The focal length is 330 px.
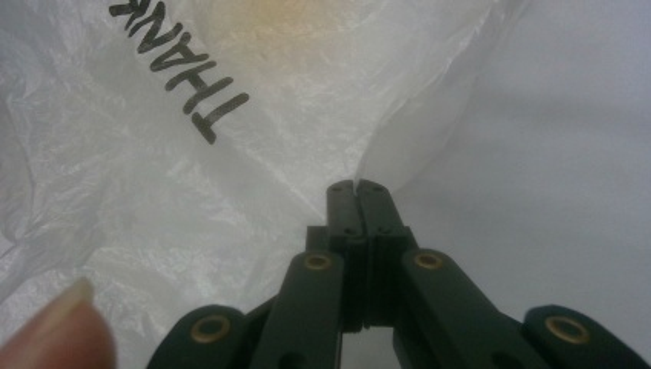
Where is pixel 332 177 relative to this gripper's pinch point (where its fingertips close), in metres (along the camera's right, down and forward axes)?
(-0.005, -0.010, 0.052)

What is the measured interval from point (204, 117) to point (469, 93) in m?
0.14

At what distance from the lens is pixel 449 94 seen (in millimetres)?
165

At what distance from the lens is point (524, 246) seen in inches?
4.95

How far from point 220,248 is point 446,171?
111 millimetres

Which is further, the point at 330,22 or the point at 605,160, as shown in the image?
the point at 330,22

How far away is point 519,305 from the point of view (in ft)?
0.39

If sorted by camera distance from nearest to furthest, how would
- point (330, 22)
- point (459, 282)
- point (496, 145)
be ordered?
point (459, 282) → point (496, 145) → point (330, 22)

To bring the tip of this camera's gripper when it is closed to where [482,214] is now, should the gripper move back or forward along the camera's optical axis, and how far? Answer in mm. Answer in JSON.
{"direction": "forward", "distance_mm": 22}

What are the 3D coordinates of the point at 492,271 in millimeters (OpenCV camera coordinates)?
(63, 33, 125)

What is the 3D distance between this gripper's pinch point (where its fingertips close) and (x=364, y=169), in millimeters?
51

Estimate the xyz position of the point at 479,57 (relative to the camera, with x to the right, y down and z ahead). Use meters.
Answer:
(0.078, -0.064, 0.168)

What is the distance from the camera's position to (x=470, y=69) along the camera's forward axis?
167 mm

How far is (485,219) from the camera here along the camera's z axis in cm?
13.4

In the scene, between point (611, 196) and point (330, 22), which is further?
point (330, 22)

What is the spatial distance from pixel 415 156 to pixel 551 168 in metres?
0.06

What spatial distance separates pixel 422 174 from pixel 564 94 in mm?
72

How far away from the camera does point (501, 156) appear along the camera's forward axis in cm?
14.3

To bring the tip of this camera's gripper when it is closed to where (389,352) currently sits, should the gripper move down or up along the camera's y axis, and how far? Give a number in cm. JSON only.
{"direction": "down", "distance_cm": 4.6}

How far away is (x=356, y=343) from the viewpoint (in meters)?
0.11

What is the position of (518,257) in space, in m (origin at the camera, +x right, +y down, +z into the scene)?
(0.073, 0.027, 0.125)

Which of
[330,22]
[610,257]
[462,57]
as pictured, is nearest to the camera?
[610,257]

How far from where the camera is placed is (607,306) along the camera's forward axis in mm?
112

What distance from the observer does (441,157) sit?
0.15 m

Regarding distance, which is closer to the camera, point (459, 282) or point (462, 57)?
point (459, 282)

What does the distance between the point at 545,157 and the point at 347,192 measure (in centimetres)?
9.1
